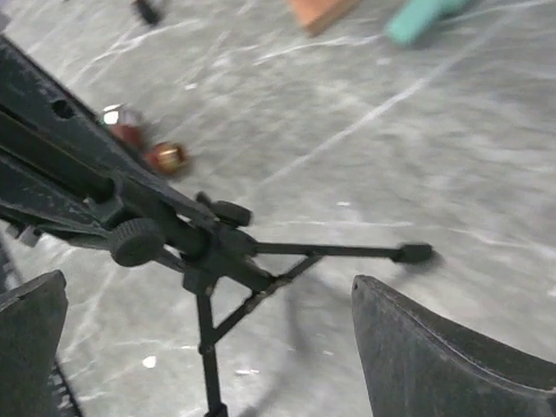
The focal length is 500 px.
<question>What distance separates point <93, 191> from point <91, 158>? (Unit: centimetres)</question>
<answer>3.0 centimetres</answer>
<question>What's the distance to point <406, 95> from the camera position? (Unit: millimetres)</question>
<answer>341 millimetres</answer>
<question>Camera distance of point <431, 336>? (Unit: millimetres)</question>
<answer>97 millimetres</answer>
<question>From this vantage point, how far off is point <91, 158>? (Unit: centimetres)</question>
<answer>20.5 centimetres</answer>
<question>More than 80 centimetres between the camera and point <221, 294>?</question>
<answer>no</answer>
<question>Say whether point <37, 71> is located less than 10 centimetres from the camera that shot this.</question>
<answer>no</answer>
